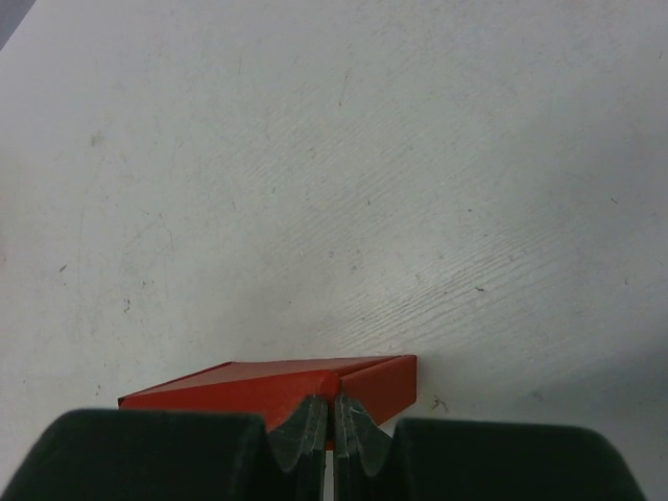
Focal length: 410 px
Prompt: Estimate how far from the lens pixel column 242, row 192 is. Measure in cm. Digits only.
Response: 28.5

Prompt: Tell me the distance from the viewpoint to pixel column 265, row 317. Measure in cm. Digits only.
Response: 26.2

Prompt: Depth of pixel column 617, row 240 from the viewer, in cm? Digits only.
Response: 17.4

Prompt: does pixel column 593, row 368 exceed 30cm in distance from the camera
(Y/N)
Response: N

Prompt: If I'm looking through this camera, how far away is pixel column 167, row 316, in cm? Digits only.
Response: 30.8

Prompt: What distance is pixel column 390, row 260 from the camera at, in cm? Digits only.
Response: 22.5

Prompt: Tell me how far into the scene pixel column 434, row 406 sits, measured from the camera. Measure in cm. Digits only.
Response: 20.4

